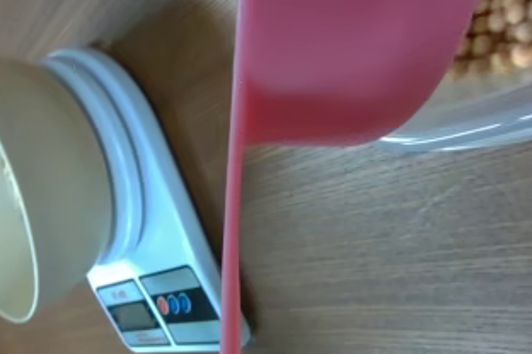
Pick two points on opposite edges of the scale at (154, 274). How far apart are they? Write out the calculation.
Physical size ≈ 20.6 cm
Edges: (108, 56), (168, 351)
Apparent size = √((168 − 108)² + (351 − 56)²) = 301 px
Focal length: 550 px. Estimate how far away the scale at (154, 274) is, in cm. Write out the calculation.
Depth = focal length × physical size ÷ apparent size = 550 × 20.6 ÷ 301 = 37.6 cm
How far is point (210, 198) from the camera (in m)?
0.33
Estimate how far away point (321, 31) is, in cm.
10.3
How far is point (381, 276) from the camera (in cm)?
25.5
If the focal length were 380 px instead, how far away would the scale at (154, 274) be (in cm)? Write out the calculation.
Depth = focal length × physical size ÷ apparent size = 380 × 20.6 ÷ 301 = 26.0 cm
